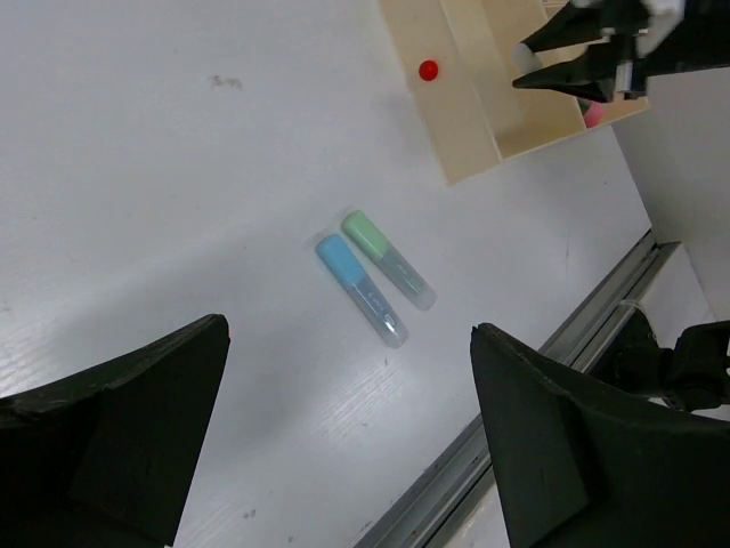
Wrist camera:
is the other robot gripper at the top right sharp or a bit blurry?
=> it looks a bit blurry, while the table is fairly clear.
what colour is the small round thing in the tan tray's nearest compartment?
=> it's bright red.
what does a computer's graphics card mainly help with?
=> drawing images and video
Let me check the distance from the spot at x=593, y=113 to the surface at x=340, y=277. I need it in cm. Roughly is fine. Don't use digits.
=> Forty-three centimetres.
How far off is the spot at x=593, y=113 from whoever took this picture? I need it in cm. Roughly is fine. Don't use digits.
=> Fifty-eight centimetres.
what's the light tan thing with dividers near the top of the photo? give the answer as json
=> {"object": "divided tray"}
